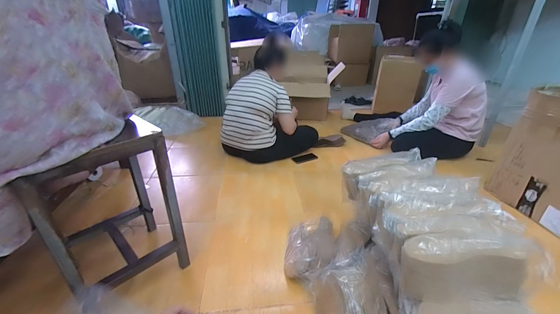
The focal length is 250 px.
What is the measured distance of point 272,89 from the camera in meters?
1.463

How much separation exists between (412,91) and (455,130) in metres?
0.888

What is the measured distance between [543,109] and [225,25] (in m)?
2.094

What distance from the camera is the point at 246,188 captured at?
132.2 cm

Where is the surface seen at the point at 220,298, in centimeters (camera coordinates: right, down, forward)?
(-18.5, 44.2, 77.8)

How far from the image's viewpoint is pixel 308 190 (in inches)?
50.77

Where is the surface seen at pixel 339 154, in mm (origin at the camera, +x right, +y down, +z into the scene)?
(383, -19, 1618)

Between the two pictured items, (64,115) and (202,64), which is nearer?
(64,115)

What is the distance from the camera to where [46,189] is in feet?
2.831

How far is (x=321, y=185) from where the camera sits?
132.6cm

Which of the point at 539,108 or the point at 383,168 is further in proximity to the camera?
the point at 539,108

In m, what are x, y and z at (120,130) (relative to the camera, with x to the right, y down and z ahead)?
(-0.405, -0.068, 0.635)

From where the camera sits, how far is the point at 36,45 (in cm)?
43.8

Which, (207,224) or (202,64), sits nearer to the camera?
(207,224)

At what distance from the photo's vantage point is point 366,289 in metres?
0.641

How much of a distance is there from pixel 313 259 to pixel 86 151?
68.6cm

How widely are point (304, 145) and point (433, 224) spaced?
1.140 metres

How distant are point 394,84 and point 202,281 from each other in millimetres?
2320

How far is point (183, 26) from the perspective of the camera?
2065 mm

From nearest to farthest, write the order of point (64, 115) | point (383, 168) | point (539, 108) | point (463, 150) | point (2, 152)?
point (2, 152) → point (64, 115) → point (383, 168) → point (539, 108) → point (463, 150)

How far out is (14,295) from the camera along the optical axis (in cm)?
78.1

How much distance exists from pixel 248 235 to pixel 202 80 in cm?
170.6

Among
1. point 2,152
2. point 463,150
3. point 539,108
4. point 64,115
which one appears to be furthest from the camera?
point 463,150
